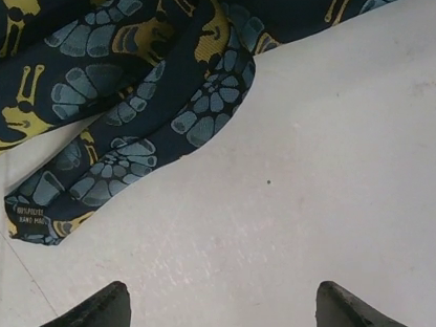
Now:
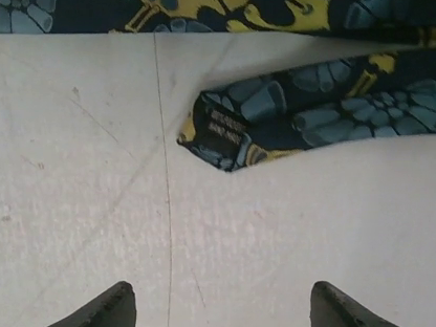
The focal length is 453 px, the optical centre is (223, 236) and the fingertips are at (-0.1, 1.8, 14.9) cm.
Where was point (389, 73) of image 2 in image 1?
[94, 142]
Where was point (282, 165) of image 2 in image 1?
[92, 224]
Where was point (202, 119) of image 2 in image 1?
[14, 216]
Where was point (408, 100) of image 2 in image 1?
[119, 154]
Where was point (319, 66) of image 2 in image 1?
[64, 151]
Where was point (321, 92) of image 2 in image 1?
[75, 168]
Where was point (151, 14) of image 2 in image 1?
out of view
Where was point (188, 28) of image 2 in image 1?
out of view
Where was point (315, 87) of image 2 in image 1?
[71, 165]
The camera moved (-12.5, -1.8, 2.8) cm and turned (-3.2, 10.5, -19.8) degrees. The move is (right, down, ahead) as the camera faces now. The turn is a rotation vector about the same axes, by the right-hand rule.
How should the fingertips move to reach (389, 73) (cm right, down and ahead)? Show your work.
Match in image 1: (94, 142)
Lens distortion: small
With the camera's turn undone = (94, 142) rotated by (3.2, -10.5, 19.8) degrees = (46, 52)
Disparity in x = 46 − 389 = -343 px
Pixels from centre = 46 − 223 = -177 px
Depth = (focal length × move right − pixels from centre × move ahead) ÷ disparity = (453 × (-12.5) − (-177) × 2.8) ÷ (-343) = (-5662.5 − (-495.6)) ÷ (-343) = -5166.9 ÷ (-343) = 15.1 cm
Right of the camera = (x − centre x) × depth ÷ focal length = (389 − 223) × 15.1 ÷ 453 = 5.5 cm
Down from the camera = (y − centre y) × depth ÷ focal length = (73 − 236) × 15.1 ÷ 453 = -5.4 cm
Offset = (right, down, depth) − fingertips = (5.5, -5.4, 15.1) − (-0.1, 1.8, 14.9) = (5.6, -7.2, 0.2) cm
If I closed now, would that point be between the fingertips? no
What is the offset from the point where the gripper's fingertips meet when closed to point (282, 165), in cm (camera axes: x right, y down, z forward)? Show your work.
Match in image 1: (92, 224)
Lens distortion: small
With the camera's turn undone = (92, 224) rotated by (3.2, -10.5, 19.8) degrees = (14, 135)
Disparity in x = 14 − 282 = -268 px
Pixels from centre = 14 − 223 = -209 px
Depth = (focal length × move right − pixels from centre × move ahead) ÷ disparity = (453 × (-12.5) − (-209) × 2.8) ÷ (-268) = (-5662.5 − (-585.2)) ÷ (-268) = -5077.3 ÷ (-268) = 18.9 cm
Right of the camera = (x − centre x) × depth ÷ focal length = (282 − 223) × 18.9 ÷ 453 = 2.5 cm
Down from the camera = (y − centre y) × depth ÷ focal length = (165 − 236) × 18.9 ÷ 453 = -3.0 cm
Offset = (right, down, depth) − fingertips = (2.5, -3.0, 18.9) − (-0.1, 1.8, 14.9) = (2.6, -4.8, 4.0) cm
If I closed now, would that point be between the fingertips? no
